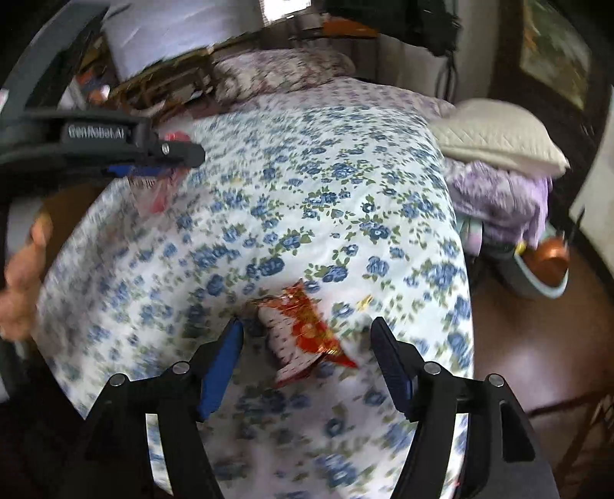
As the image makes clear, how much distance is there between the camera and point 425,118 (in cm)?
74.9

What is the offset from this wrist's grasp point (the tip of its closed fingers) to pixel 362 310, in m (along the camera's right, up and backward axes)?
(0.030, 0.008, -0.004)

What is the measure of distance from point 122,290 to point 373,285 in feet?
0.67

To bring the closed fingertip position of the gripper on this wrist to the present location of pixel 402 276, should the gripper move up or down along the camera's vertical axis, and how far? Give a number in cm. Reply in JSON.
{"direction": "up", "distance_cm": 2.7}

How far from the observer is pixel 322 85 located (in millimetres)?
1123

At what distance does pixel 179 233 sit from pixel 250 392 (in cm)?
14.8

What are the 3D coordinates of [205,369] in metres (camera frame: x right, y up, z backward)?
(-0.036, -0.038, -0.072)

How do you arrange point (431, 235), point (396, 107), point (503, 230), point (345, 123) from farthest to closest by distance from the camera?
point (396, 107)
point (503, 230)
point (345, 123)
point (431, 235)

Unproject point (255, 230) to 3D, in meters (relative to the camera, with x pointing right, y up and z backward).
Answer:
(-0.040, 0.024, -0.179)

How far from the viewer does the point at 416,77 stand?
101.1cm

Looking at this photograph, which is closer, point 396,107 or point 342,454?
point 342,454

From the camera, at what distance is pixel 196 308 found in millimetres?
145

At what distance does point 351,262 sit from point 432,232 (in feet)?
0.23

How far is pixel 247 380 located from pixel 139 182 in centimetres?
15.2

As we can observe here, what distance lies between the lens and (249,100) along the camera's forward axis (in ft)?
3.31

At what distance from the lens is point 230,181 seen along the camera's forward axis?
0.739 ft

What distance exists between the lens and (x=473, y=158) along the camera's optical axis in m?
0.36

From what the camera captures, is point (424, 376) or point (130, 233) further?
point (130, 233)

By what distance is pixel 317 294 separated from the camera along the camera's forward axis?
0.467 feet

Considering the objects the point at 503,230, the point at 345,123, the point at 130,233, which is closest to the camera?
the point at 130,233

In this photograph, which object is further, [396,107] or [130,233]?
[396,107]

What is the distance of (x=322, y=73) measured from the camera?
107.4 centimetres

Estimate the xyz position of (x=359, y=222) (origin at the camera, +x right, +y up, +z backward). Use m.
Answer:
(0.039, 0.029, -0.174)

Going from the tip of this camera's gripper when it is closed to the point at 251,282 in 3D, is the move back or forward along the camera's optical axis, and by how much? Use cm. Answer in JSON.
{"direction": "forward", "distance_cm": 2.3}

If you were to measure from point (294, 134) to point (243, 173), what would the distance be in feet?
0.32

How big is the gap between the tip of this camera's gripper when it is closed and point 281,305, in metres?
0.02

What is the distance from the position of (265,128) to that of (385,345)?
1.053 ft
